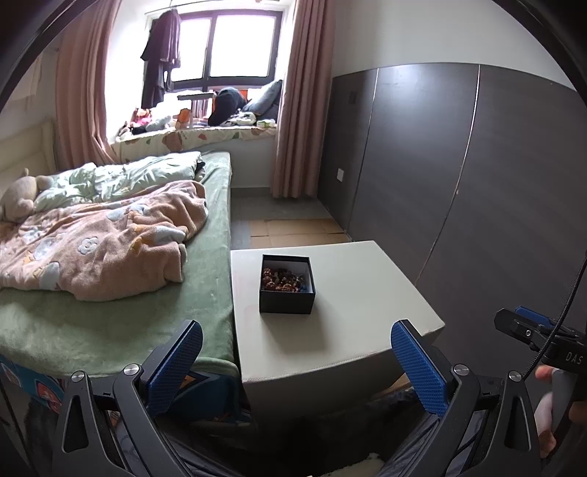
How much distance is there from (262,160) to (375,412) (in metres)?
1.958

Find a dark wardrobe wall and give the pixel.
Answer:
(477,183)

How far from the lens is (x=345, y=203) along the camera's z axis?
160.0 cm

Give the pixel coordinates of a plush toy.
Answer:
(20,198)

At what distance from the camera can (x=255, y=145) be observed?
1.767 metres

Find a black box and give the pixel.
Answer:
(287, 284)

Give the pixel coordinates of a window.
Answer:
(223, 51)

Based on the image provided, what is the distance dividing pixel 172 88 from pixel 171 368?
278.0 cm

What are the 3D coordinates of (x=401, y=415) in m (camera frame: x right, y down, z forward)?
(0.386, 0.580, 0.596)

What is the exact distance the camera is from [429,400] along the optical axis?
0.215ft

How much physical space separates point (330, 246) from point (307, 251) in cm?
7.7

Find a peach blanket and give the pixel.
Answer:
[109, 241]

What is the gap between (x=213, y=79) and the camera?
1967 mm

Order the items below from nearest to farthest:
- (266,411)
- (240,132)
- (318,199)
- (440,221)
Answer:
(266,411)
(440,221)
(240,132)
(318,199)

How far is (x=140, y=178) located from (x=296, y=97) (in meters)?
1.302

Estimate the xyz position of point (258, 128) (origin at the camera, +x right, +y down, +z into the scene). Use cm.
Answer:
(-31.3, -107.7, 168.9)

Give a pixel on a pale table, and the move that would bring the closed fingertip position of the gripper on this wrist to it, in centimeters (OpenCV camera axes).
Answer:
(352, 293), offset (13.0, 5.4, 37.0)

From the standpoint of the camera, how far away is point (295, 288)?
460 mm

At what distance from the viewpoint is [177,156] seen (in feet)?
3.329

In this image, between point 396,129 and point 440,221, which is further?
point 396,129

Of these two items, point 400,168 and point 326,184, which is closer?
point 400,168

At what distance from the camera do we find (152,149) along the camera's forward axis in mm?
1502

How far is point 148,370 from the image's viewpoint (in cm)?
6.7
